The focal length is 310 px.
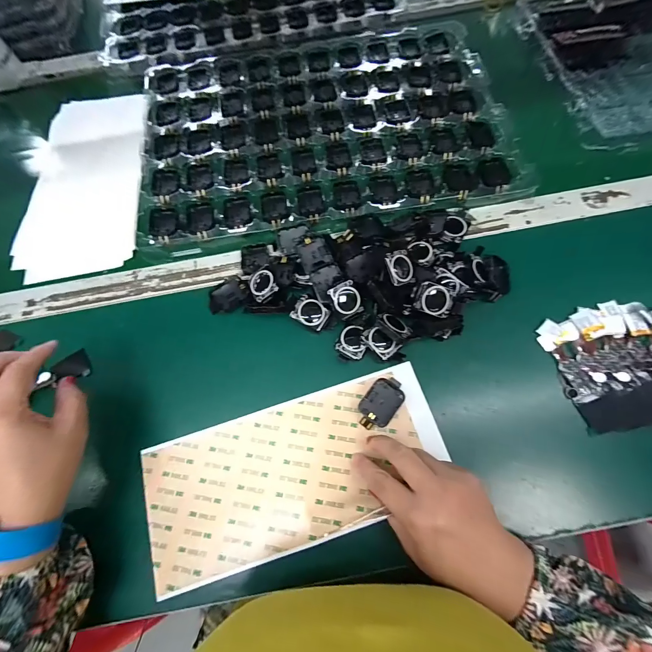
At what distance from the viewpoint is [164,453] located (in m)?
0.30

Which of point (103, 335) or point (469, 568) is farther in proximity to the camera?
point (103, 335)

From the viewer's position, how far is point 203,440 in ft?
1.00

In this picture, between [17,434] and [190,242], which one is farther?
[190,242]

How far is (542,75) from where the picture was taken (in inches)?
17.49

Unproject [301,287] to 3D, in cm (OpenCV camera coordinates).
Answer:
(-2.7, -4.2, 34.2)

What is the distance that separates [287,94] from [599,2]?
51.1cm

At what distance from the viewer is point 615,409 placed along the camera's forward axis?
288 mm

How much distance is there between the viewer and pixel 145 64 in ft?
1.59

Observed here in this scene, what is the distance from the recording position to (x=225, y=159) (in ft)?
1.35

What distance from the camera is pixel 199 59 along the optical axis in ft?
1.58

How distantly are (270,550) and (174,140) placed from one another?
510mm

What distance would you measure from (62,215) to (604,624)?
683 millimetres

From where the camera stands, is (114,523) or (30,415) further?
(114,523)

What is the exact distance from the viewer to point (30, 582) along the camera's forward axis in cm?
21.3

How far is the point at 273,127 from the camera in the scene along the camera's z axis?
43.3cm

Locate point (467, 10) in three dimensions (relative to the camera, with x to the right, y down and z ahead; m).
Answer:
(0.233, -0.521, 0.511)

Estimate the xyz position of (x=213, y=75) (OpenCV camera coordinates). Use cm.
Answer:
(-17.1, -37.9, 46.9)

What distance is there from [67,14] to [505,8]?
0.72 m

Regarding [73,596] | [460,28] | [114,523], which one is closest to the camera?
[73,596]

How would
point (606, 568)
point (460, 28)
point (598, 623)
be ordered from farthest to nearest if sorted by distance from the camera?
1. point (606, 568)
2. point (460, 28)
3. point (598, 623)

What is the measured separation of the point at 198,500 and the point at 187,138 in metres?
0.45

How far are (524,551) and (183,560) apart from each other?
0.28m
